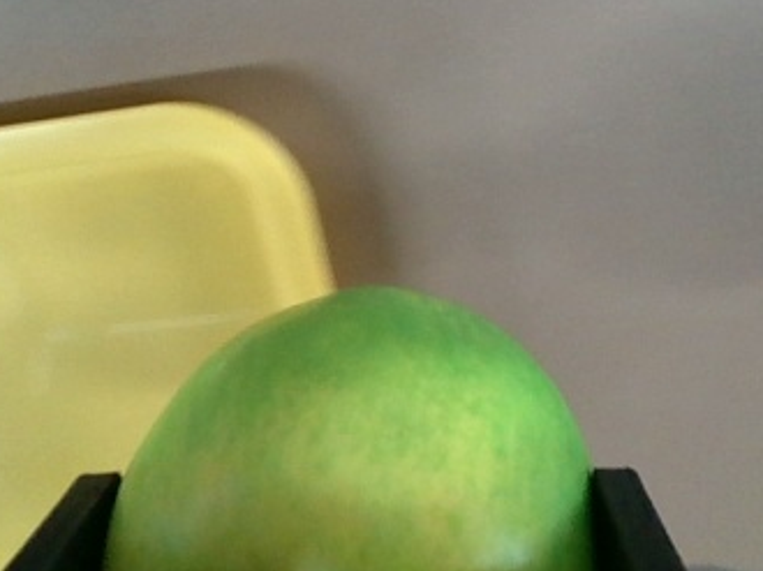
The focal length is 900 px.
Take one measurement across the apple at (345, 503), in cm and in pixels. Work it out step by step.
Real span ≈ 6.9 cm
Edges: (116, 503), (586, 503)
Span in pixels = 586 - 116 = 470 px
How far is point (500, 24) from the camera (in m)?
0.262
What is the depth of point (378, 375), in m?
0.130
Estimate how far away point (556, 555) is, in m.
0.127
